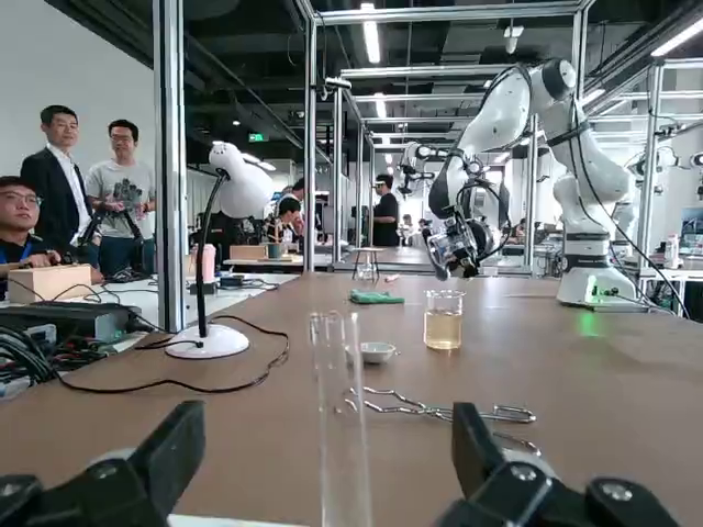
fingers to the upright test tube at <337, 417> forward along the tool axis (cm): 24.8
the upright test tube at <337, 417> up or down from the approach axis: down
